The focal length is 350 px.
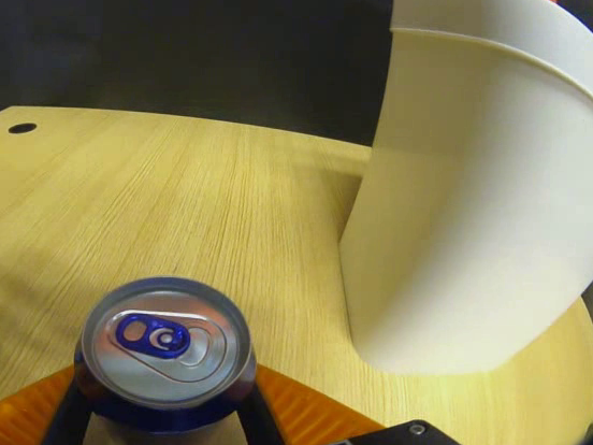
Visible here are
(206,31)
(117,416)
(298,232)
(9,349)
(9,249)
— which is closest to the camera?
(117,416)

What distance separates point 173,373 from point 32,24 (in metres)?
0.738

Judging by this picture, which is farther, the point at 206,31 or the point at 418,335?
the point at 206,31

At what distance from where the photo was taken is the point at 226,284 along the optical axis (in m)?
0.295

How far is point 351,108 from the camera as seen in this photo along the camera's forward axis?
603 millimetres

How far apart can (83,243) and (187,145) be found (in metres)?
0.287

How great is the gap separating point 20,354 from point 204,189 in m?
0.307

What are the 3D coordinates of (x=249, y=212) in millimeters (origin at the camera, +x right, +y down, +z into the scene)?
(-54, -13, 400)

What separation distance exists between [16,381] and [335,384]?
233 mm

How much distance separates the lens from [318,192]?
0.472m

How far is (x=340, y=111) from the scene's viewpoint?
61.0cm

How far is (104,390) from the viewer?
0.082m

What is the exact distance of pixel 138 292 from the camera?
108mm

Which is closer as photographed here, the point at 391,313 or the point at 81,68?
the point at 391,313

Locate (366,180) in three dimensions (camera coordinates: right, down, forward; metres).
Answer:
(0.068, -0.043, 0.316)

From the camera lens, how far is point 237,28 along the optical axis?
0.484 metres

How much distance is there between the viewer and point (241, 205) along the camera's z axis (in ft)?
1.336
